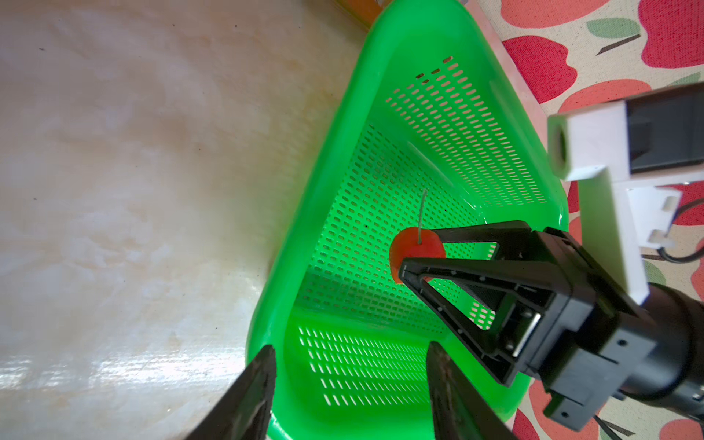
[request] Looking at this frame, how far are the fingertips from the green basket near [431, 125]? (Unit: cm)
[reply] 21.2cm
